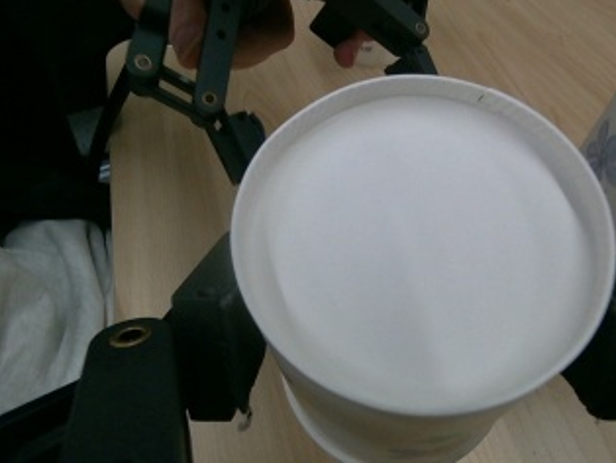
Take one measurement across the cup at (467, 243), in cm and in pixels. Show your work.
Real size ~ 6.2 cm
Edge pixels: (264, 334), (598, 186)
Size in the image = sqrt((598 - 264)**2 + (334 - 186)**2) = 365 px
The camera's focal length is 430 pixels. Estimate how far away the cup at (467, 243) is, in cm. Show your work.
Distance from the camera = focal length * real size / size in the image = 430 * 6.2 / 365 = 7.3 cm
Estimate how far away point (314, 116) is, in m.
0.083
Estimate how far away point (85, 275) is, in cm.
27.9
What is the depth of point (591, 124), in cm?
33.1
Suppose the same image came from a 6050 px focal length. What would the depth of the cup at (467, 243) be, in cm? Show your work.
Distance from the camera = focal length * real size / size in the image = 6050 * 6.2 / 365 = 102.8 cm
